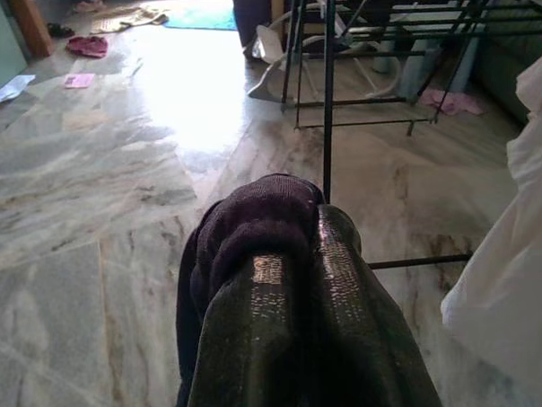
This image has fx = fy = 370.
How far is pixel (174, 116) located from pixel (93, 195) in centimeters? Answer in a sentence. The straight-line distance between pixel (174, 116) and pixel (93, 195) is 46.2 cm.
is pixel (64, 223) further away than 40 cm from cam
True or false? True
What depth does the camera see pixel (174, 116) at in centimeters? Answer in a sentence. The range from the camera to pixel (174, 116) is 142.7 cm.
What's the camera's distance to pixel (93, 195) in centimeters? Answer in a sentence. Seen from the camera, pixel (93, 195) lies at a depth of 113.4 cm.
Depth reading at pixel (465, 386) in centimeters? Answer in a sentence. The camera is separated from pixel (465, 386) by 76.5 cm.
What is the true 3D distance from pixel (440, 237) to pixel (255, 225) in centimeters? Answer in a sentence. A straight line from pixel (440, 237) to pixel (255, 225) would be 107.2 cm long.
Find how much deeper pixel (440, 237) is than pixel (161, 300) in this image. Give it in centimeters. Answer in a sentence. The additional distance from the camera to pixel (440, 237), beyond pixel (161, 300), is 13.5 cm.
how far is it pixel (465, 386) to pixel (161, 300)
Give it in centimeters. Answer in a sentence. The straight-line distance between pixel (465, 386) and pixel (161, 300) is 70.1 cm.
